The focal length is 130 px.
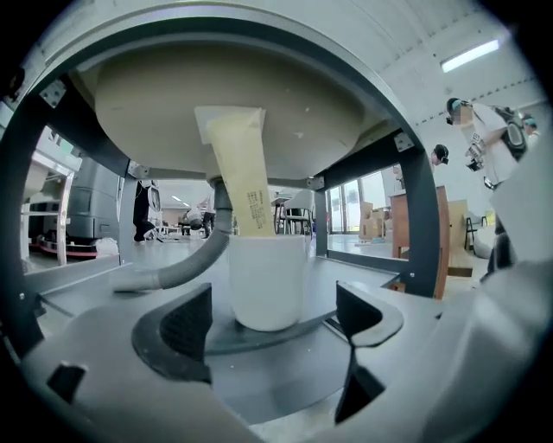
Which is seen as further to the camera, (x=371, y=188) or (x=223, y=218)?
(x=371, y=188)

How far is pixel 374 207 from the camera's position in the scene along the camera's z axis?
3447mm

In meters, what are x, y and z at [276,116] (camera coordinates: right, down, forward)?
(0.001, -0.131, 0.137)

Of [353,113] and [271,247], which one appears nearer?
[271,247]

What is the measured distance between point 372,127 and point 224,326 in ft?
1.470

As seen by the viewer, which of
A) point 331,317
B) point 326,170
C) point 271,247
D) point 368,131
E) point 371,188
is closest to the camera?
point 271,247

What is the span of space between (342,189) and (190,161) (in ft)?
17.510

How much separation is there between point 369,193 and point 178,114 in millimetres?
4737

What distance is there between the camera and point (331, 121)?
15.6 cm

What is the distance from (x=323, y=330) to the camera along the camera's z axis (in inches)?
4.35

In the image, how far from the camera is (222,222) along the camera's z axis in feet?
0.645

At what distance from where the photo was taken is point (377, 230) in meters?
2.681

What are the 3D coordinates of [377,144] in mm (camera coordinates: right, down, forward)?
(259, -196, 257)

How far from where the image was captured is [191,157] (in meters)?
0.182

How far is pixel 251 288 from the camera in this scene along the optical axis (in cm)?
10.5

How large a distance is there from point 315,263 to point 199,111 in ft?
1.424

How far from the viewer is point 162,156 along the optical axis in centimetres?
17.2
